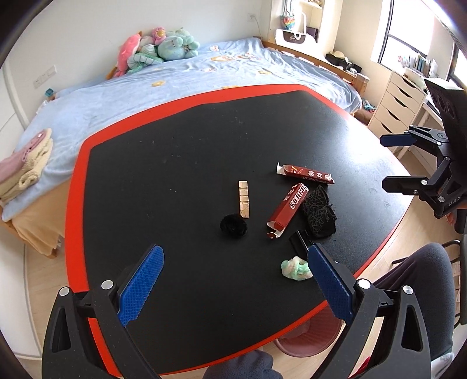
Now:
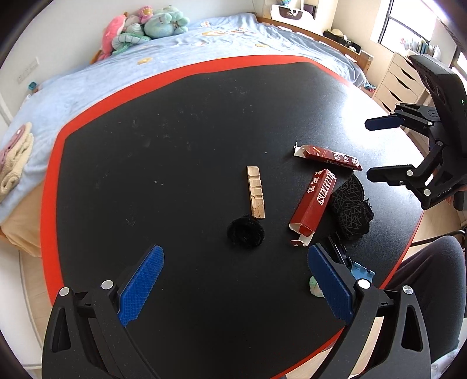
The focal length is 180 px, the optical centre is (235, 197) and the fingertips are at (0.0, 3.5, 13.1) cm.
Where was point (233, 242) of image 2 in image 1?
[223, 231]
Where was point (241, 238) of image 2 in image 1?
[229, 228]
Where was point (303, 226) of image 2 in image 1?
[277, 223]
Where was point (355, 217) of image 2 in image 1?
[318, 217]
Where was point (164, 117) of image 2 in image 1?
[177, 140]
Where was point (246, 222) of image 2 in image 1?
[234, 217]
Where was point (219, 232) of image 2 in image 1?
[213, 226]
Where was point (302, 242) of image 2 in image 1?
[275, 234]
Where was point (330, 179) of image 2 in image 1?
[303, 190]
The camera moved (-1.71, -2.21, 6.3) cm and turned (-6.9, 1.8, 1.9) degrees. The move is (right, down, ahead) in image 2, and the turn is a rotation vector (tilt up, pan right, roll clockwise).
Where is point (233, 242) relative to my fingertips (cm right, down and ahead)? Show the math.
Match in image 1: (223, 231)
Lens distortion: small
Without the rotation = (223, 231) rotated by (6.9, -1.8, -1.9) degrees = (218, 209)
Parallax in y = 209 - 242 = -33 px
Pixels from centre = 209 - 197 = 12 px
Depth = (focal length * move down - pixels from centre * move ahead) / parallax = (180 * (-2.21) - 12 * 6.3) / (-33) = (-397.8 - 75.6) / (-33) = -473.4 / (-33) = 14.3 cm
Right of the camera = (x - centre x) * depth / focal length = (233 - 235) * 14.3 / 180 = -0.2 cm
Down from the camera = (y - centre y) * depth / focal length = (242 - 197) * 14.3 / 180 = 3.6 cm
Offset = (right, down, depth) - fingertips = (-0.2, 3.6, 14.3) - (0.0, 3.5, 13.1) = (-0.2, 0.1, 1.2) cm
Between the fingers? maybe
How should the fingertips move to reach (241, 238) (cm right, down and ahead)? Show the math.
Match in image 1: (229, 228)
Lens distortion: small
Without the rotation = (229, 228) rotated by (6.9, -1.8, -1.9) degrees = (224, 206)
Parallax in y = 206 - 238 = -32 px
Pixels from centre = 206 - 197 = 9 px
Depth = (focal length * move down - pixels from centre * move ahead) / parallax = (180 * (-2.21) - 9 * 6.3) / (-32) = (-397.8 - 56.7) / (-32) = -454.5 / (-32) = 14.2 cm
Right of the camera = (x - centre x) * depth / focal length = (241 - 235) * 14.2 / 180 = 0.5 cm
Down from the camera = (y - centre y) * depth / focal length = (238 - 197) * 14.2 / 180 = 3.2 cm
Offset = (right, down, depth) - fingertips = (0.5, 3.2, 14.2) - (0.0, 3.5, 13.1) = (0.5, -0.3, 1.1) cm
Between the fingers? maybe
